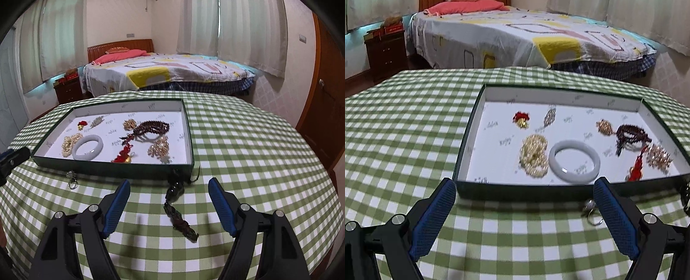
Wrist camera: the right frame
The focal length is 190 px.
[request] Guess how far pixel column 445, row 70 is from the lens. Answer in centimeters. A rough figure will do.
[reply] Approximately 53 cm.
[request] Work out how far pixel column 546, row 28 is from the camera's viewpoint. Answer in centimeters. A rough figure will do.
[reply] It's 72 cm away.
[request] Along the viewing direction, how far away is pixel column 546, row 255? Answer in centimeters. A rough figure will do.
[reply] I'd estimate 15 cm.
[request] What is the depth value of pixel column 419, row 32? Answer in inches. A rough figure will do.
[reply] Somewhere near 54 in.
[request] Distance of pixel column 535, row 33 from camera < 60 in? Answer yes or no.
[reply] yes
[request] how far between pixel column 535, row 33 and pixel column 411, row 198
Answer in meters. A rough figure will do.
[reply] Just about 0.64 m.
